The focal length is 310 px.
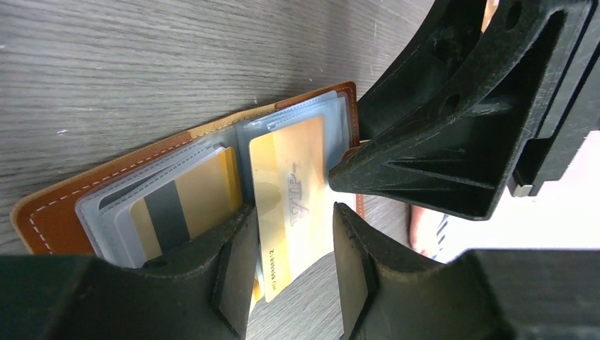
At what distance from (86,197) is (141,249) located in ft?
0.08

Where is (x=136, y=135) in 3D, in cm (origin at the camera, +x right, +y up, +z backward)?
(-5.6, 1.2, -10.4)

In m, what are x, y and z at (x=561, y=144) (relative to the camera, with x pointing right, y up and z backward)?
(0.099, 0.010, -0.115)

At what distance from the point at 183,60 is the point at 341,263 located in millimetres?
96

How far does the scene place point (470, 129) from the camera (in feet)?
0.41

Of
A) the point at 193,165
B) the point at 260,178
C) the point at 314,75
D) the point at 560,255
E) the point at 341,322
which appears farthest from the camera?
the point at 341,322

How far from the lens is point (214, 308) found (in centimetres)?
7.3

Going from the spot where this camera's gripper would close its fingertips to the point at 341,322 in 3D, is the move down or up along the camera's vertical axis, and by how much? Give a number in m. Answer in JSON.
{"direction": "down", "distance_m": 0.121}

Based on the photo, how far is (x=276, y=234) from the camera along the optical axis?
14.8cm

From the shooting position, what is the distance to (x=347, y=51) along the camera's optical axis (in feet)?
0.65

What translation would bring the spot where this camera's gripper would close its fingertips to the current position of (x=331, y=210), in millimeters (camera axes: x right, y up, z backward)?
(21, -5, -31)

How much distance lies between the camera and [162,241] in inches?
4.13

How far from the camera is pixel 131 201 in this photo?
0.308 ft

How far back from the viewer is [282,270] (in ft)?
0.52

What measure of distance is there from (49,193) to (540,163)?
17.1 cm

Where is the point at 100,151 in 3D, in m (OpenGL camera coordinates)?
(-0.063, 0.006, -0.096)

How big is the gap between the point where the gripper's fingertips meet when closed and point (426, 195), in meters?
0.07

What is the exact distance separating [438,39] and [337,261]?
0.11 metres

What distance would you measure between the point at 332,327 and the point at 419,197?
16.8cm

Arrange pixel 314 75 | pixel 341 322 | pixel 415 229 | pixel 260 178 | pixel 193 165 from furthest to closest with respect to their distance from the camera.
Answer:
pixel 415 229 → pixel 341 322 → pixel 314 75 → pixel 260 178 → pixel 193 165

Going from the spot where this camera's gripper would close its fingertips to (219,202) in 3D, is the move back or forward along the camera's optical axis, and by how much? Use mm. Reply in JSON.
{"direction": "back", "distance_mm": 25}

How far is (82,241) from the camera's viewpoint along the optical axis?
89mm

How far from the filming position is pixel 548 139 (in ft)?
0.38

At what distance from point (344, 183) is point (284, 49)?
7.5cm

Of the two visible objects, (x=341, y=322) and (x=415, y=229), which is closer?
(x=341, y=322)

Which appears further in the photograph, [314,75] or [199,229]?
[314,75]

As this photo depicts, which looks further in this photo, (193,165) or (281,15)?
(281,15)
